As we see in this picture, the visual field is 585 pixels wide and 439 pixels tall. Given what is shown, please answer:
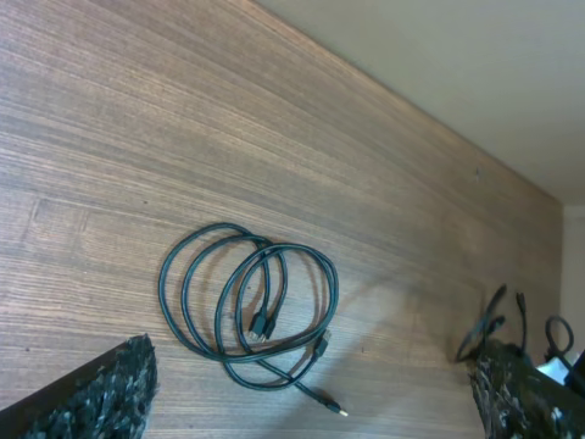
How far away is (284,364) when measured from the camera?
1.471 ft

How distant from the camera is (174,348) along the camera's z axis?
1.269 ft

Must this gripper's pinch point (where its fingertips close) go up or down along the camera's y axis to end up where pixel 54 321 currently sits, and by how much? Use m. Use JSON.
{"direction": "down", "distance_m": 0.050}

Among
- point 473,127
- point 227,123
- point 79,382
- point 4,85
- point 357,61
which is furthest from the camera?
point 473,127

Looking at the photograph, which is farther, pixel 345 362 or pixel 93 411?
pixel 345 362

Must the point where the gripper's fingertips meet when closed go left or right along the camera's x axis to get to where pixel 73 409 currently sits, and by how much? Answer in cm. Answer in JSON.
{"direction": "left", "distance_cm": 4.2}

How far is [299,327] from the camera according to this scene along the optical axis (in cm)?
46.3

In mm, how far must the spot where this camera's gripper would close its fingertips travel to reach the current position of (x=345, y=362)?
429

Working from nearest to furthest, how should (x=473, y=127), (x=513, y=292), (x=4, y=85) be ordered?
1. (x=4, y=85)
2. (x=473, y=127)
3. (x=513, y=292)

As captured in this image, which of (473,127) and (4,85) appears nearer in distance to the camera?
(4,85)

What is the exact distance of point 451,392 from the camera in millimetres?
600

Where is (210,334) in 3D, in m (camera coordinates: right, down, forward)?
(-0.082, 0.116, 0.406)

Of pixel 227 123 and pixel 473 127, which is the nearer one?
pixel 227 123

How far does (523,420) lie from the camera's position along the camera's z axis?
0.239ft

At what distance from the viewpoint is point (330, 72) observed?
0.521 meters

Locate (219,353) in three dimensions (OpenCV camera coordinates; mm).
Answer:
(-73, 136, 407)

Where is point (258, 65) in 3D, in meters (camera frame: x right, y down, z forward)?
(-0.038, -0.179, 0.463)

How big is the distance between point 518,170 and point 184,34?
25.95 inches

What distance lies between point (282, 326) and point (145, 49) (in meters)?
0.321

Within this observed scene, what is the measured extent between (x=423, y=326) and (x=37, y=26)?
22.54 inches

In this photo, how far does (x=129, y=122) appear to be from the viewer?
1.257 feet

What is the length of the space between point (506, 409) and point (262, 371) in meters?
0.384

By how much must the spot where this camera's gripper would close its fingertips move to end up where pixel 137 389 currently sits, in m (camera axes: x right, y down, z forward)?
(-0.040, 0.004, -0.006)

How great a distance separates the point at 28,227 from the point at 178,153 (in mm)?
143

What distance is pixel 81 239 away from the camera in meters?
0.354

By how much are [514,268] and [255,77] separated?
60.3cm

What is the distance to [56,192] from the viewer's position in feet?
1.139
